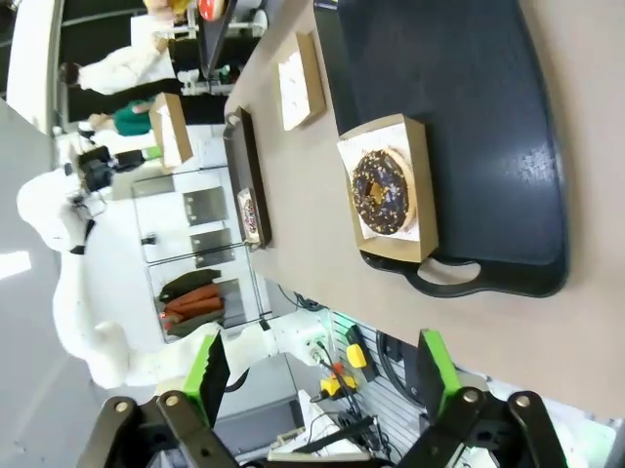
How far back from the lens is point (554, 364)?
Point (554, 364) sits about 10 in away.
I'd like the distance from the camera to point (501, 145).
10 in from the camera.
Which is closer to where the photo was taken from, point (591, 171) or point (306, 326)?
Point (591, 171) is closest.
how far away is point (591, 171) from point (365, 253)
12 in
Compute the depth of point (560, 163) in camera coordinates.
Close to 8 in.
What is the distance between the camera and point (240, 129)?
Roughly 39 in from the viewpoint.
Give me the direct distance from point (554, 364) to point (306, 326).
They're about 34 in apart.
